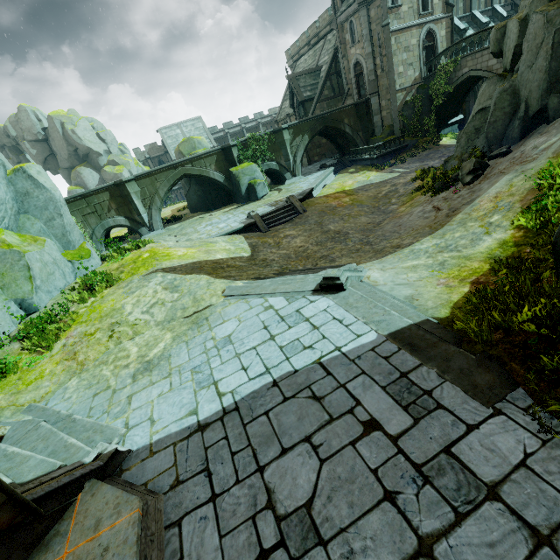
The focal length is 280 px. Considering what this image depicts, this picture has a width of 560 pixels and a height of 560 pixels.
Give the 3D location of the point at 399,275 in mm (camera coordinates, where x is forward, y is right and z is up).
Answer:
(8695, 3709, 149)

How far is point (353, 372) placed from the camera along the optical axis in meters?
5.04

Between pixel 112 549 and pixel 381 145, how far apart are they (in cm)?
3017

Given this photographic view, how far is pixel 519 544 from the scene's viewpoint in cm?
266

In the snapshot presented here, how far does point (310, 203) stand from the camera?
19.8 m

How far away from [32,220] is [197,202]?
1616 cm

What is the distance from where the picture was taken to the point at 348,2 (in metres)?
26.7

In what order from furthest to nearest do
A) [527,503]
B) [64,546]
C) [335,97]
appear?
[335,97]
[64,546]
[527,503]

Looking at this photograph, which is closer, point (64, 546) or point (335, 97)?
point (64, 546)

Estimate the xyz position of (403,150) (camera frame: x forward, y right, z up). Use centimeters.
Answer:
(2731, 1208, 1267)

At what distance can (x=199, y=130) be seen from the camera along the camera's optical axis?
5391 centimetres

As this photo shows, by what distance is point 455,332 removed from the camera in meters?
5.27

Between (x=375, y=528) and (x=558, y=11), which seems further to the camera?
(x=558, y=11)

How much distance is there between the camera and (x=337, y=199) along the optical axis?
19.9m

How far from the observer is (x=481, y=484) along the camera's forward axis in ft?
10.3

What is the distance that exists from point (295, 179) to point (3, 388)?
84.2 ft

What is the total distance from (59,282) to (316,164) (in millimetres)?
30591

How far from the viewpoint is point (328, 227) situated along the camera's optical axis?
50.9ft

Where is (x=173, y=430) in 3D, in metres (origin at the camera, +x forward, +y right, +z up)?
(5.10, -1.94, -2.73)

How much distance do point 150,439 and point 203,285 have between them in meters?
5.72

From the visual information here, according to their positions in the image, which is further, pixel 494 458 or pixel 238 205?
pixel 238 205

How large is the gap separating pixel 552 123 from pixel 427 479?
43.4ft

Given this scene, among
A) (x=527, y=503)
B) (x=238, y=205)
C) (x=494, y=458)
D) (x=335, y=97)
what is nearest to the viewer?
(x=527, y=503)
